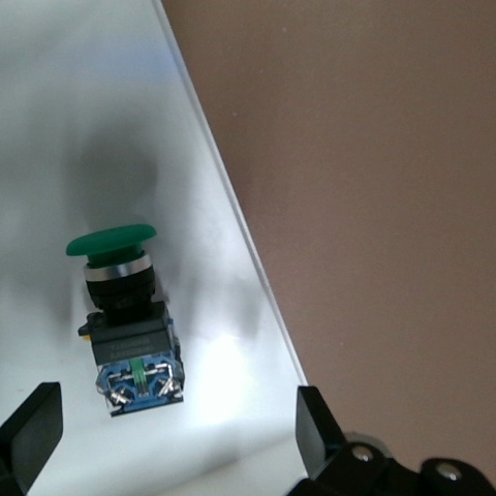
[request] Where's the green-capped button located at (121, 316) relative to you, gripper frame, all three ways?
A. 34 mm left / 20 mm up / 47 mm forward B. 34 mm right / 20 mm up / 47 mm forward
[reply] A. 34 mm left / 20 mm up / 47 mm forward
